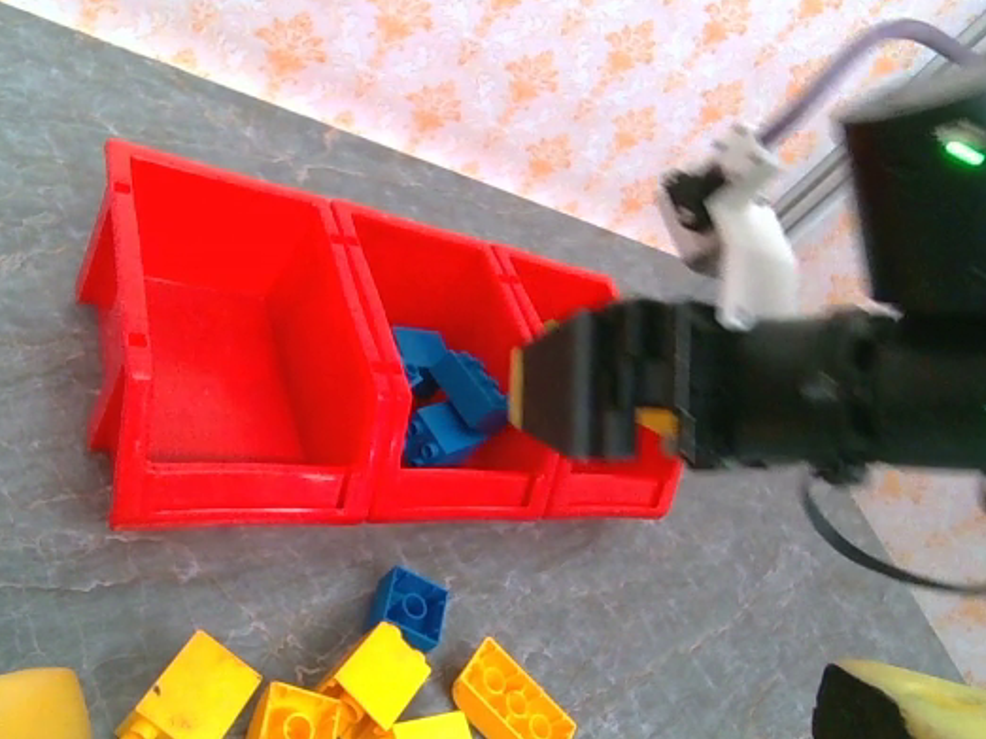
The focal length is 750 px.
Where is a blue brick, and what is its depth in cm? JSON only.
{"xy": [410, 600], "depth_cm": 36.6}
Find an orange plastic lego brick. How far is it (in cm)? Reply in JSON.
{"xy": [510, 709], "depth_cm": 35.8}
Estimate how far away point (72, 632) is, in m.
0.29
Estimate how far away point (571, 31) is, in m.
0.65
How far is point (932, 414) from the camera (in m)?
0.23
